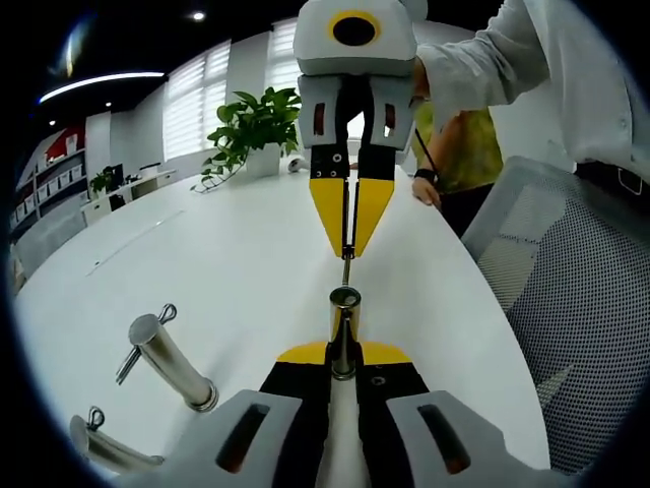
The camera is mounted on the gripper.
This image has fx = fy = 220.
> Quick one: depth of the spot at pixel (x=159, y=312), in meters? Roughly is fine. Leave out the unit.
0.14
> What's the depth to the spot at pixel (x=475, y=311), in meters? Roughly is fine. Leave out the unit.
0.16
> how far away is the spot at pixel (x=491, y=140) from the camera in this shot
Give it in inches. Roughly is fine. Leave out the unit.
19
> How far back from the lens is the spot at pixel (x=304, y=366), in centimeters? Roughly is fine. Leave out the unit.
8
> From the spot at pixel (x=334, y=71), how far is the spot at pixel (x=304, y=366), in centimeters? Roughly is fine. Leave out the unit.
17
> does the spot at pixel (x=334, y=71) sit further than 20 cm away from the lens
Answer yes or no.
No
